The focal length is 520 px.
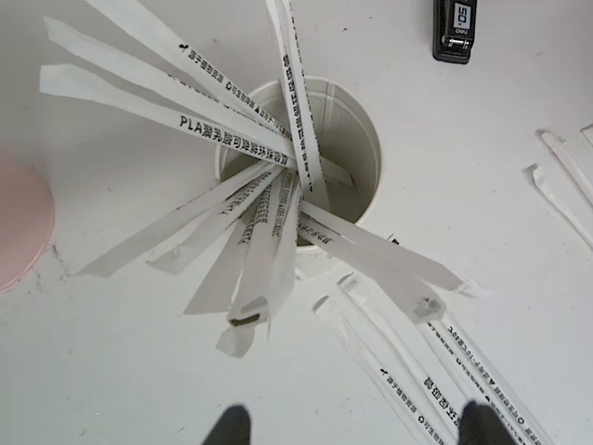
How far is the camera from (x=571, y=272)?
38.3 centimetres

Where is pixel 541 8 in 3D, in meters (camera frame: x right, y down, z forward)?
(0.229, -0.186, 0.436)

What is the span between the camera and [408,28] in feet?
1.415

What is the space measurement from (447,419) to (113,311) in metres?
0.234

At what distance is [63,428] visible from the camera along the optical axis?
0.365 metres

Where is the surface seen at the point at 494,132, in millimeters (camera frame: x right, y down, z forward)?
(166, -71, 409)

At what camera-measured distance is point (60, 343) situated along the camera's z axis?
37.6 cm

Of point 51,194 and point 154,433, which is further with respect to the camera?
point 51,194

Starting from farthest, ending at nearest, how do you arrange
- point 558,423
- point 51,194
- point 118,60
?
point 51,194 > point 558,423 > point 118,60

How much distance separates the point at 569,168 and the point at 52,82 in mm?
368

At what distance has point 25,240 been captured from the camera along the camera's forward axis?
362mm

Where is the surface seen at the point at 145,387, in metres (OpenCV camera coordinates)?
(-0.093, 0.095, 0.370)

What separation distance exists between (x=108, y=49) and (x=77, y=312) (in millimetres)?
213

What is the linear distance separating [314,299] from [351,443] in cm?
8.8

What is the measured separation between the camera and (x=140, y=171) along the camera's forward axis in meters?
0.402

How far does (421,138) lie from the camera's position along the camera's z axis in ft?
1.336

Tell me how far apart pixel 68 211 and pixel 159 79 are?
190mm

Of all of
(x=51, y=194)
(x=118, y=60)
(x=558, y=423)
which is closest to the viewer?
(x=118, y=60)

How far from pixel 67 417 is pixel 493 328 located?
0.285 meters

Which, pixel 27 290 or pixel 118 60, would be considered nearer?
pixel 118 60

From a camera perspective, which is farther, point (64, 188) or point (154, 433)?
point (64, 188)

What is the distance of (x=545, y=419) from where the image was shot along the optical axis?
1.186 feet

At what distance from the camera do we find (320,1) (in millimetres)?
437
